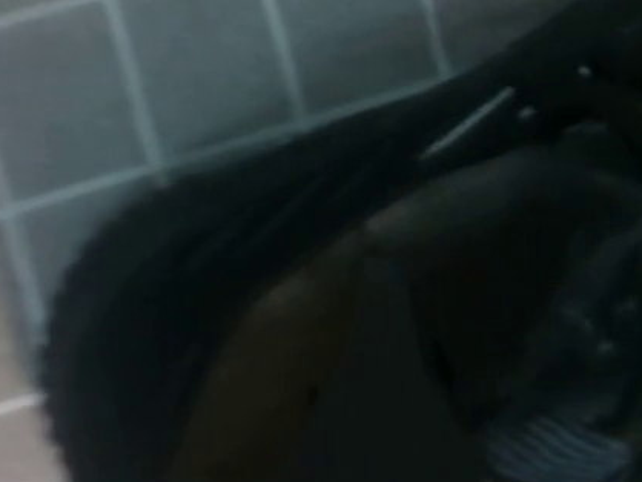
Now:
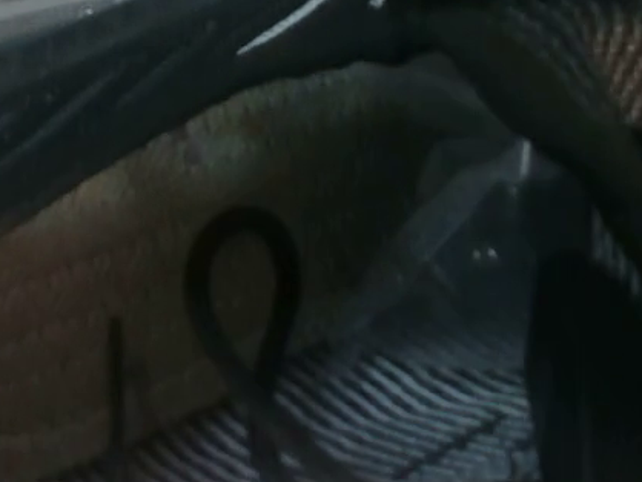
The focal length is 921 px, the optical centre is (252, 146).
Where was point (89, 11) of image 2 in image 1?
[284, 146]
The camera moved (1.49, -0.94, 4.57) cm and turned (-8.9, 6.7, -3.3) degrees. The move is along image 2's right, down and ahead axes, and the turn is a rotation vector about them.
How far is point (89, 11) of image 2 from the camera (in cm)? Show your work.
In image 1: (284, 146)
Lens distortion: small
Corrected for the turn = (284, 146) rotated by (8.9, -6.7, 3.3) degrees = (180, 0)
Shift in x = 180 - 89 = 91 px
Pixels from centre = 180 - 252 = -72 px
Depth = (focal length * move right - pixels from centre * move ahead) / shift = (921 * 1.49 - (-72) * 4.57) / 91 = (1372.29 - (-329.04)) / 91 = 1701.33 / 91 = 18.7 cm
